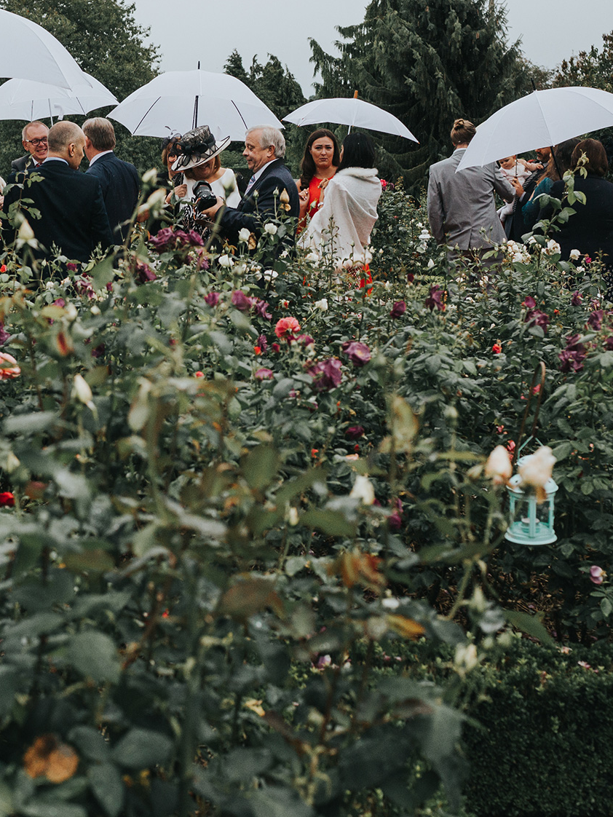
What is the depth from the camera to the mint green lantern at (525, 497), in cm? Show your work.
Edge pixels: (531, 454), (530, 545)
Actual span parallel to the image plane ~ 22.0 cm
Span in the image = sqrt((531 - 530)**2 + (545 - 454)**2) = 91 px
Focal length ~ 1050 px
Distance = focal length * actual span / span in the image = 1050 * 22.0 / 91 = 253.8 cm
